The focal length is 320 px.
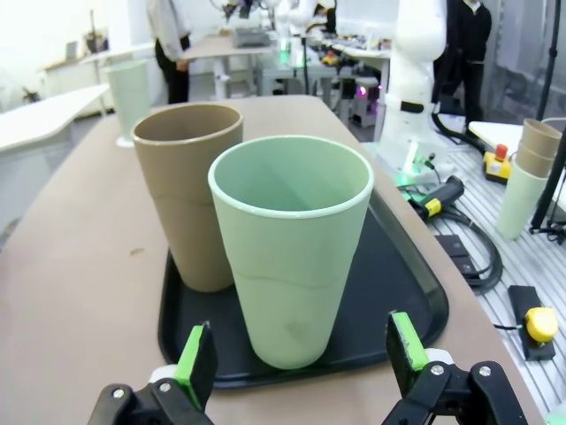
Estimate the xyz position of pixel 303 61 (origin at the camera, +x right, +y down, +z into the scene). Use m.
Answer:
(0.124, -0.936, 1.781)

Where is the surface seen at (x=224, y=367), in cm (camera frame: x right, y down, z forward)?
(-4.7, 12.0, 23.7)

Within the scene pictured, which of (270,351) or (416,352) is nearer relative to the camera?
(416,352)

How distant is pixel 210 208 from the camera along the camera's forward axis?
0.767 feet

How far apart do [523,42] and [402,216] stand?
2.968m

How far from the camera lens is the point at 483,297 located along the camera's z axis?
0.460 m

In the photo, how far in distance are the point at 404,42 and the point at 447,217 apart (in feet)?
1.248

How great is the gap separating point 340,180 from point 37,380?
310 mm

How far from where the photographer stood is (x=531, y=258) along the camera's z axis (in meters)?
0.519

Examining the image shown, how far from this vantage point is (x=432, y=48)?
550 millimetres

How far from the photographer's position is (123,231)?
1.227 feet

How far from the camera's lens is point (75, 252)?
1.117 feet

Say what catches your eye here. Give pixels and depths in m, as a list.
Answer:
- brown cup (191, 196): 0.221 m
- mint cup (291, 248): 0.144 m

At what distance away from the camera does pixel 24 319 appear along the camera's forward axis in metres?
0.254

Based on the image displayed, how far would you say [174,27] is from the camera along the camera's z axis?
1703mm

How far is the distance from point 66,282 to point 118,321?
98 millimetres

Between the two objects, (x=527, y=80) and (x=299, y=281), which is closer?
(x=299, y=281)
